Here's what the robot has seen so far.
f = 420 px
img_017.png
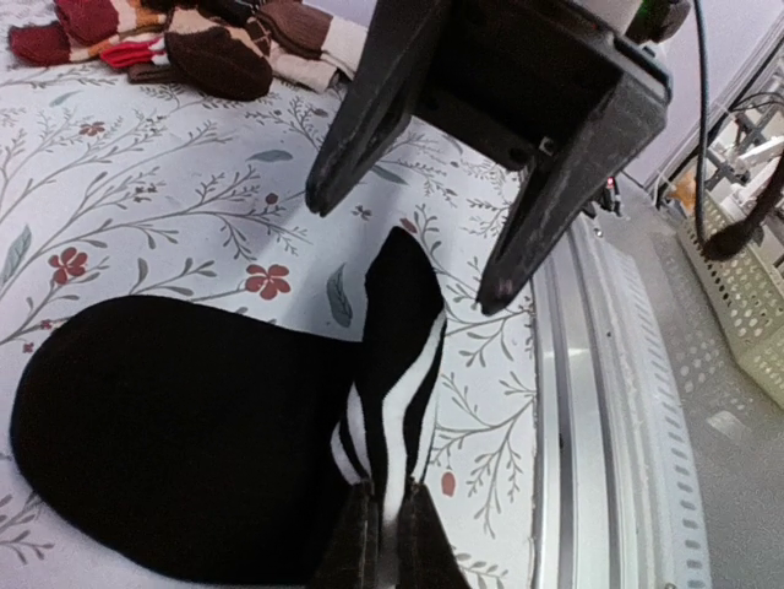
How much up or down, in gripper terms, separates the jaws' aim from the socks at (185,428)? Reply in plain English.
Go 0.5 inches up.
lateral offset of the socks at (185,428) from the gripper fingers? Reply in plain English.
2.1 inches left, roughly.
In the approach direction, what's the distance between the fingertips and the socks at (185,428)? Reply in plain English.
Approx. 0.4 inches.
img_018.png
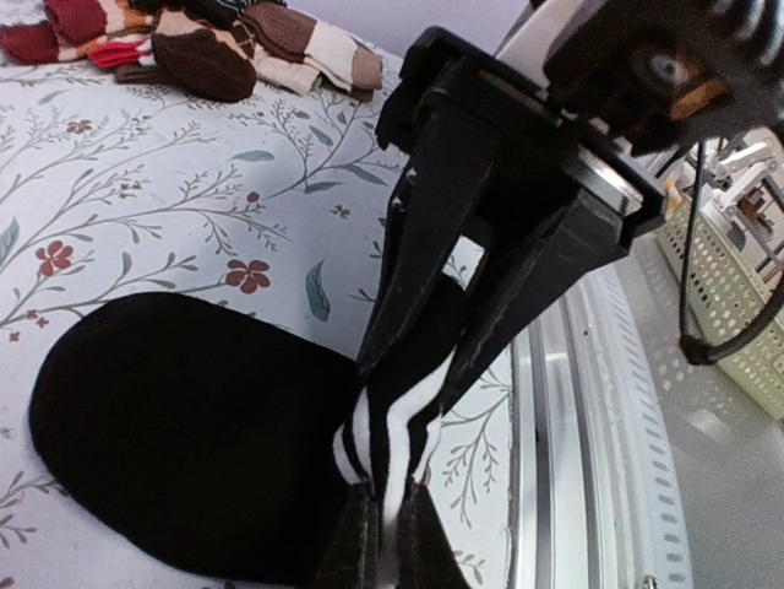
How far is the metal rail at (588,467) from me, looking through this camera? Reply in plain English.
It's 6.5 inches away.
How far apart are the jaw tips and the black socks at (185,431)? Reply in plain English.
Something like 2.2 inches.
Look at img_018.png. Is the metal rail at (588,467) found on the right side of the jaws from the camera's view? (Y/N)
Y
